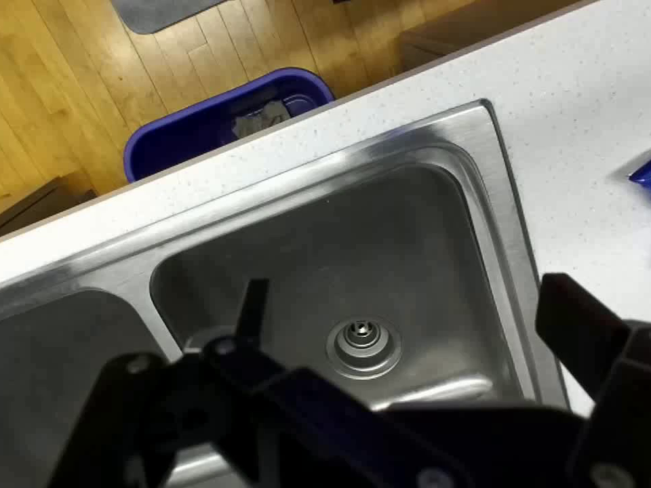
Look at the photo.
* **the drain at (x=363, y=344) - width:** 0.111 metres
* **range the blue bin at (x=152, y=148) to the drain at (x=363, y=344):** 0.522 metres
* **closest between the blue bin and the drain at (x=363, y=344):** The drain
